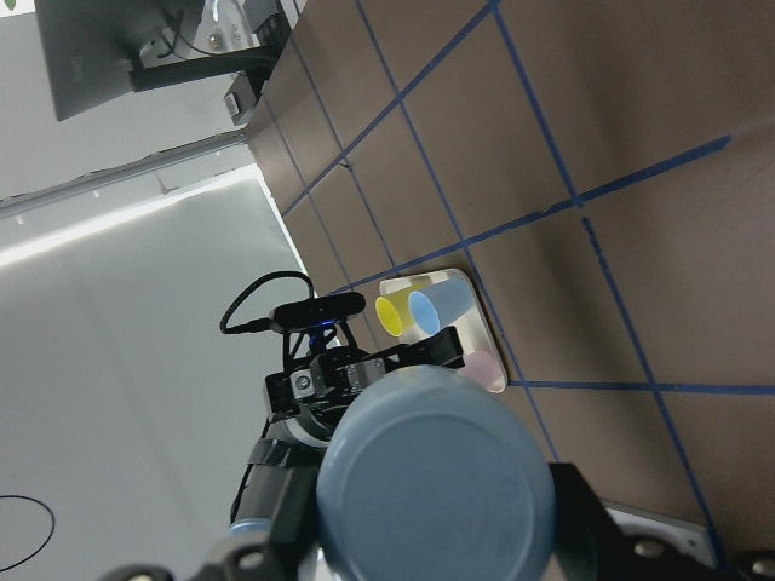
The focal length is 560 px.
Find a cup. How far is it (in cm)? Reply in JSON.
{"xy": [437, 305], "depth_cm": 84.9}
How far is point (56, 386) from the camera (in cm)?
219.8
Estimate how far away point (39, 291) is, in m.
2.207
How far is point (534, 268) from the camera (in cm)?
74.9
